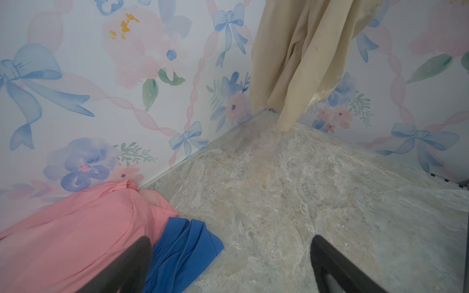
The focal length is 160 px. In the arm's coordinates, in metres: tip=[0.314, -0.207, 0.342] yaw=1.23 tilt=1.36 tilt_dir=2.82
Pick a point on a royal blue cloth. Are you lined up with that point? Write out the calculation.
Royal blue cloth: pixel (182, 248)
Where the gripper would land, going straight down: below the picture
Error right in the picture ~ -0.143 m
Error up in the picture ~ 0.129 m
Picture right, in the arm's axes = (cos(yaw), sin(yaw)) = (cos(1.23), sin(1.23)) = (0.334, 0.942)
Picture up, in the arm's axes = (-sin(yaw), cos(yaw)) = (-0.942, 0.334)
Move = error right * picture right + error up * picture up = -0.143 * (0.334, 0.942) + 0.129 * (-0.942, 0.334) = (-0.169, -0.092) m
New position = tip + move = (0.314, -0.207) + (-0.169, -0.092) = (0.145, -0.299) m
Length of the move = sqrt((-0.169)**2 + (-0.092)**2) = 0.192 m
Lined up (within 0.02 m)? 0.192 >= 0.02, so no
